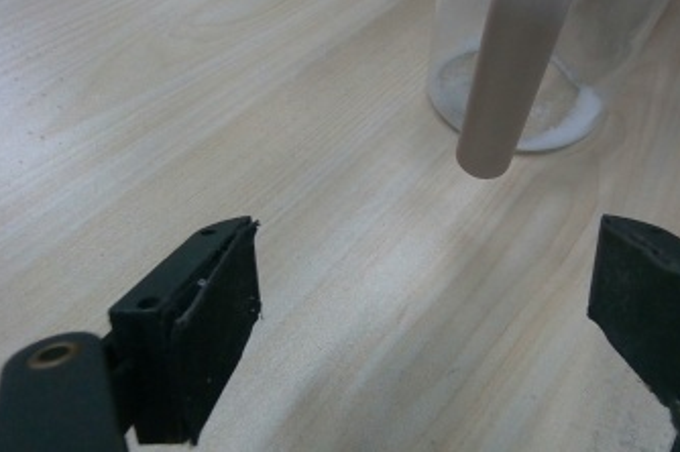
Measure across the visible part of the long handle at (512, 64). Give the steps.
Physical size ~ 1.7 cm
Edges: (480, 53), (541, 74)
Size in the image = sqrt((541 - 480)**2 + (74 - 53)**2) = 65 px
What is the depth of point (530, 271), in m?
0.153
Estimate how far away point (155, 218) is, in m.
0.161
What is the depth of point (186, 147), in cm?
18.0
